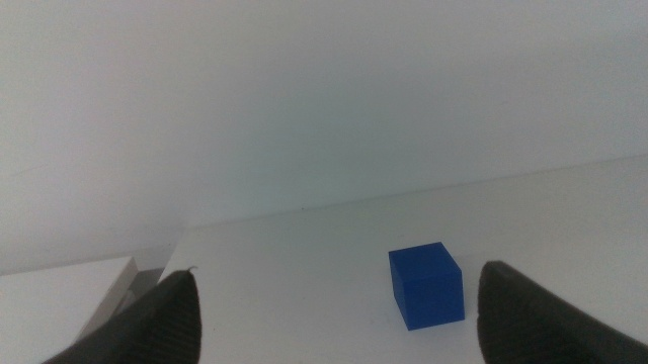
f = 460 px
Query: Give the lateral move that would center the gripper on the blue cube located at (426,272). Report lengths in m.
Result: Probably 0.081 m to the right.
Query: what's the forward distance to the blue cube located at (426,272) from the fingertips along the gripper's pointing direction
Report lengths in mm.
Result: 227 mm.
